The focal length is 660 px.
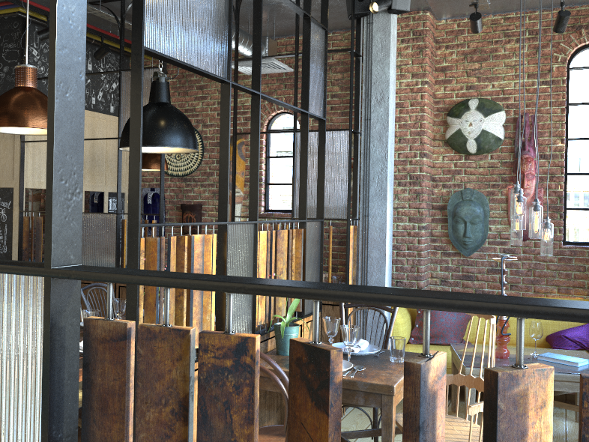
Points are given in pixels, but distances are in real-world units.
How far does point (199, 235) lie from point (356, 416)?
256cm

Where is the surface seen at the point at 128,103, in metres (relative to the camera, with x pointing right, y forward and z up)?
(-1.45, 5.63, 1.02)

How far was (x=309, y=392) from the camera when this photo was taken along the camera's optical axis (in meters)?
0.61

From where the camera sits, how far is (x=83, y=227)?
584 cm

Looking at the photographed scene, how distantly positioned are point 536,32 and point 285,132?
2645 millimetres

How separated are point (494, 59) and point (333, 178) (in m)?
2.31

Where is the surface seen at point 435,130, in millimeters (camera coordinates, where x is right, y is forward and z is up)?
(1325, 6450, 862)

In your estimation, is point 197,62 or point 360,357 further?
point 360,357

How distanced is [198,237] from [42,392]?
2.18 meters

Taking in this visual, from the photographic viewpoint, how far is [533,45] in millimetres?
6135

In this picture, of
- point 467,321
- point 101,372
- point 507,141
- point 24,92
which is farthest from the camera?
point 507,141

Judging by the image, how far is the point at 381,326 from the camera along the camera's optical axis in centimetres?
511

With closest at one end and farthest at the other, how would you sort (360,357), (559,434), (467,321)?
(360,357)
(559,434)
(467,321)

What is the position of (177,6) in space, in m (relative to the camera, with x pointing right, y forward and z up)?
(-0.48, 2.64, 0.88)

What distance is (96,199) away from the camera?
23.6ft

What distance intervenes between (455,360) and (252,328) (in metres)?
2.05

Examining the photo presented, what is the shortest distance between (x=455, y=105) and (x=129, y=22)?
10.2 feet

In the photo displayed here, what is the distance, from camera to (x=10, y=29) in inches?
241

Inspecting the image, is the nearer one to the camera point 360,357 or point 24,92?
point 24,92

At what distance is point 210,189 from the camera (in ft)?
24.1

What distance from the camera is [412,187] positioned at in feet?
20.3

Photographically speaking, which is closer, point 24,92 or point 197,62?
point 197,62

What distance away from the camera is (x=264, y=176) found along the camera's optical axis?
7.18 metres
